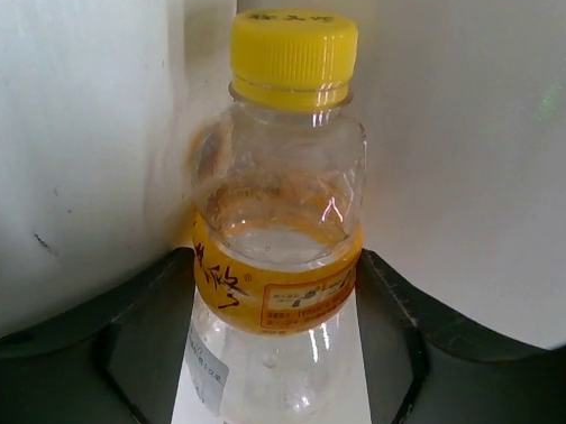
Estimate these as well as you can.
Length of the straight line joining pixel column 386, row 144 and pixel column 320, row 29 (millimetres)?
61

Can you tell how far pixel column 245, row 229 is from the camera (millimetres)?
118

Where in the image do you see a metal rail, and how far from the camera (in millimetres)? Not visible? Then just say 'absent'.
absent

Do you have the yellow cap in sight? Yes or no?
Yes

